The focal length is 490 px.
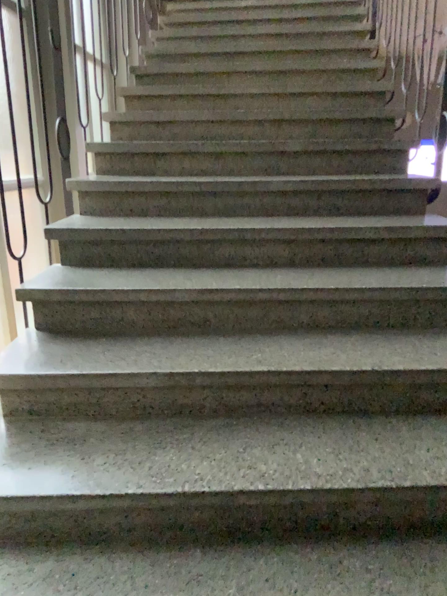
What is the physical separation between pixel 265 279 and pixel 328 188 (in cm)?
72

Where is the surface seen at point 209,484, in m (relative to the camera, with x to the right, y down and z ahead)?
(-0.03, 0.43, 1.15)

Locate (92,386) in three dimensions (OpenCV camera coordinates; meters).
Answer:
(-0.38, 0.26, 1.42)

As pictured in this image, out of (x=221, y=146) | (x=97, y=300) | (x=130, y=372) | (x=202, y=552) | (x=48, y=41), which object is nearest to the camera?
(x=202, y=552)

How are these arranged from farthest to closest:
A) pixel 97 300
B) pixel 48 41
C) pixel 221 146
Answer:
pixel 221 146 → pixel 48 41 → pixel 97 300

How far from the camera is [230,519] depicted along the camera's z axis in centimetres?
120

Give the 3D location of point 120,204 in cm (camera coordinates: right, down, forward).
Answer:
(-45, -41, 217)

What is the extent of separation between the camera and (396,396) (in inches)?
56.7

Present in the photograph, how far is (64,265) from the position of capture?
6.48 feet

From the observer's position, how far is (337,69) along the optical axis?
297 cm

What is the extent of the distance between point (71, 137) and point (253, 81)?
1276 mm

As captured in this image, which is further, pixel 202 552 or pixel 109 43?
pixel 109 43

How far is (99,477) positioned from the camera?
117cm

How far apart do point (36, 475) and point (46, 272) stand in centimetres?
86

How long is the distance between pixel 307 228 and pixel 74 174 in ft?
3.56

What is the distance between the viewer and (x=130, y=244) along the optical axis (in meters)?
1.91

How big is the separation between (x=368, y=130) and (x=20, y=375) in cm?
207

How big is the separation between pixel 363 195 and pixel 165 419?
1316 mm

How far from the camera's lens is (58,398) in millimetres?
1441

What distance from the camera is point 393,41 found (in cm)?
287

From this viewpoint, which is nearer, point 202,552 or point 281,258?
point 202,552

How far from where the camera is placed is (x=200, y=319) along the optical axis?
1.69m

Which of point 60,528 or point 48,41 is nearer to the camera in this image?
point 60,528
